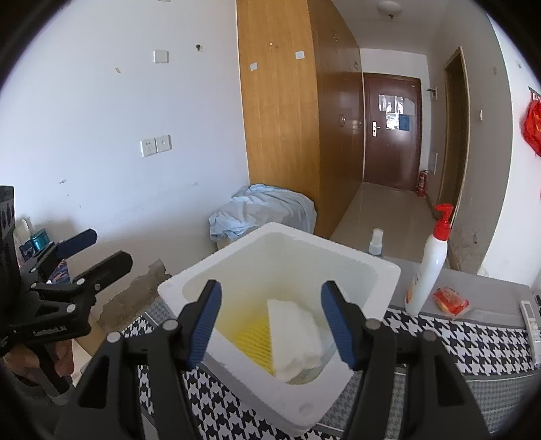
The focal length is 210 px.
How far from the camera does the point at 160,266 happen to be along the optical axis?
42.19 inches

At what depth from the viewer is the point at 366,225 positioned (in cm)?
208.0

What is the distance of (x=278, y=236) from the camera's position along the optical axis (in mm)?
257

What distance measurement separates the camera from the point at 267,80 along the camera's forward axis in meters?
1.152

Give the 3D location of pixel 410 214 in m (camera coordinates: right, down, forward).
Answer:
(1.799, -0.204, 2.228)

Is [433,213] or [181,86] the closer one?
[181,86]

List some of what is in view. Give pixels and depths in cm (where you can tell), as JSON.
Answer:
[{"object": "yellow ribbed sponge", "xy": [255, 340], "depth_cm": 25.7}, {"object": "orange packet", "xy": [451, 299]}, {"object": "small spray bottle", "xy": [376, 242], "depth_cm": 31.0}, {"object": "white foam box", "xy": [355, 270], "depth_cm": 20.1}, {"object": "white soft cloth", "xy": [297, 335], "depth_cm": 21.3}, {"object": "remote", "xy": [531, 314]}]

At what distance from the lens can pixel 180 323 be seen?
0.237ft

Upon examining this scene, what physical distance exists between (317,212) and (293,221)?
279 millimetres

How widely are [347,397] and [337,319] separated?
0.218m

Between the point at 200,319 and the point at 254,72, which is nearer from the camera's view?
the point at 200,319

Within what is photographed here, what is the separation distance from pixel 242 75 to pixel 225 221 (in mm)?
1087

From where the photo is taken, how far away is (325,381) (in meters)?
0.096

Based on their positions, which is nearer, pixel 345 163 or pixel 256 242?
pixel 256 242

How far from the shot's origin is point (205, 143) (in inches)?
45.90

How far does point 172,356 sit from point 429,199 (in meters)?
3.397

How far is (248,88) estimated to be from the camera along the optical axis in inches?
49.04

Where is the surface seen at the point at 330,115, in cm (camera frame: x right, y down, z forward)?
(44.3, -85.2, 132.8)
